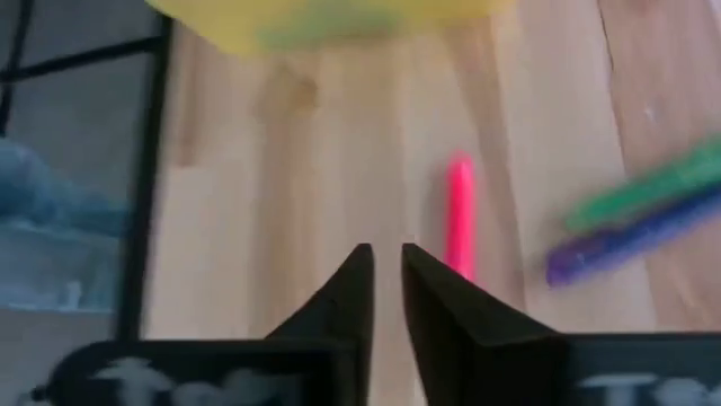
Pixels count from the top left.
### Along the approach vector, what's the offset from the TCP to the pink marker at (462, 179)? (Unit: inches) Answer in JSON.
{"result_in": 2.4}

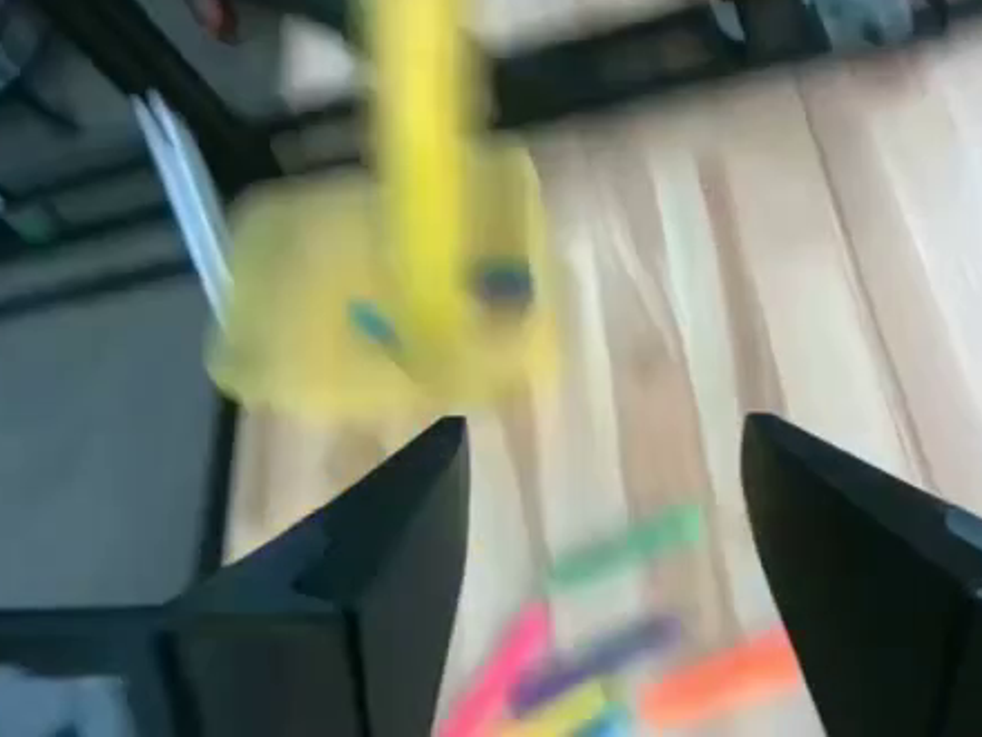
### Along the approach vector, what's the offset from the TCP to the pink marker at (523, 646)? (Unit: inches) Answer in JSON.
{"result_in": 7.0}

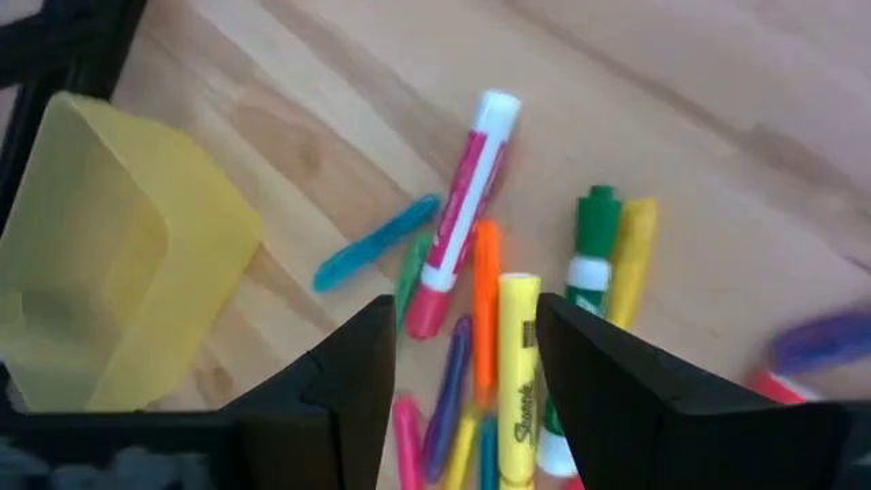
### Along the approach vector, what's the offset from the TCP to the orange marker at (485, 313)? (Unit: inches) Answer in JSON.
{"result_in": 3.4}

